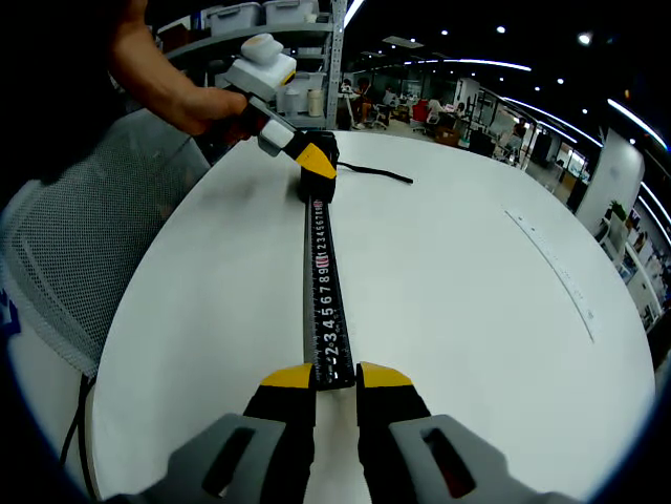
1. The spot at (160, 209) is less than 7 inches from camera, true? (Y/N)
N.
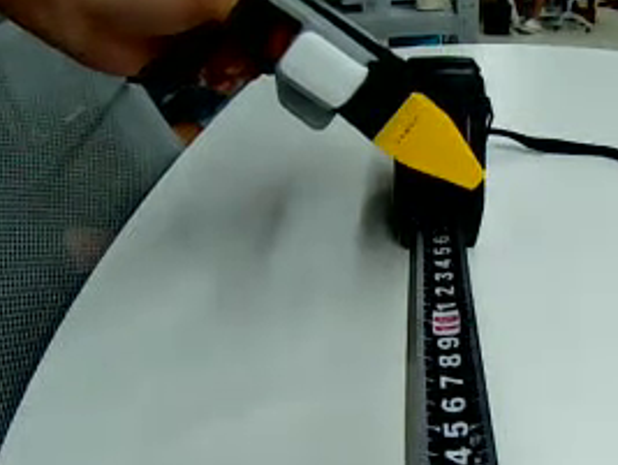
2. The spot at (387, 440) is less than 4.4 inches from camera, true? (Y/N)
N.
